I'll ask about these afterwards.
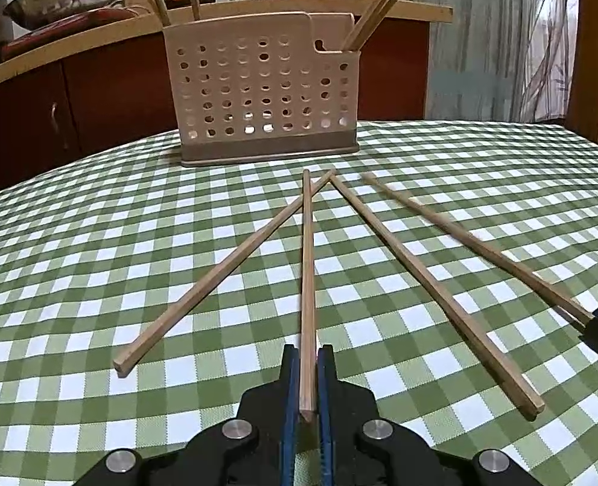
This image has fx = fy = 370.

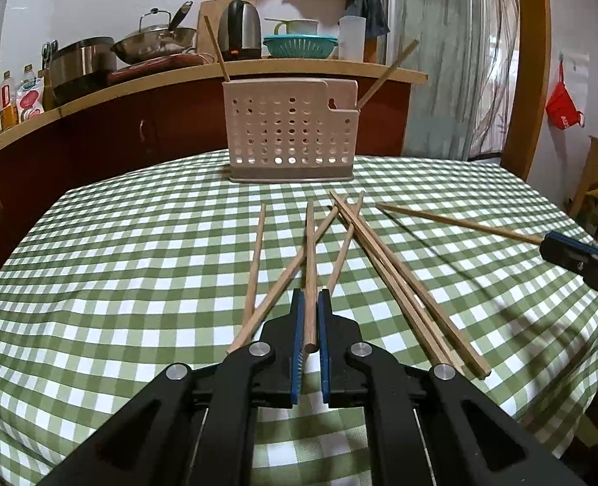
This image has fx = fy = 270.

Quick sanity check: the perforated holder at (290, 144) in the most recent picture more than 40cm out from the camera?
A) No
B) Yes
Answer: A
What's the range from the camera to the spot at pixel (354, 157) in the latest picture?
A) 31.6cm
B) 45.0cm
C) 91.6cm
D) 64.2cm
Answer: B
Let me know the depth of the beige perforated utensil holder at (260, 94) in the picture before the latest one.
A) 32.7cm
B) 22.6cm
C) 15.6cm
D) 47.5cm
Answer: A
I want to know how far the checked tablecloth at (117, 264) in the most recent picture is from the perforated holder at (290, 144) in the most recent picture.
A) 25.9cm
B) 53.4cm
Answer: A
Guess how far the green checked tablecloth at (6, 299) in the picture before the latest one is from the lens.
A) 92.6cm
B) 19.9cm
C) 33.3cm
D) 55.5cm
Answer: B
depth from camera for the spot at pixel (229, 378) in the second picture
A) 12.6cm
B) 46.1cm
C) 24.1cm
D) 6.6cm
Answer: D
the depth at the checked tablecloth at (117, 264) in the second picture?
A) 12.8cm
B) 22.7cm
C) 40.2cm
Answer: B
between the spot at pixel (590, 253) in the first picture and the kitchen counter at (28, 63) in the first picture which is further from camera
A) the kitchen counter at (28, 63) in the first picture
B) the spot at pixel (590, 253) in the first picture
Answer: A
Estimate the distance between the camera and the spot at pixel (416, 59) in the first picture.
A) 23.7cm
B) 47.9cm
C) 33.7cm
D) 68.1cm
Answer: D
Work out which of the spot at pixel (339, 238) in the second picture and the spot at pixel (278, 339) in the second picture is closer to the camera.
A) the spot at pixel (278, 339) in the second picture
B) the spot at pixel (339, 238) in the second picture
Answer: A
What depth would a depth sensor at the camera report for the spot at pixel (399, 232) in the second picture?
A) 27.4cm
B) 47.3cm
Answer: A
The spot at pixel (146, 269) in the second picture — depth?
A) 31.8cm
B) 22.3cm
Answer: B
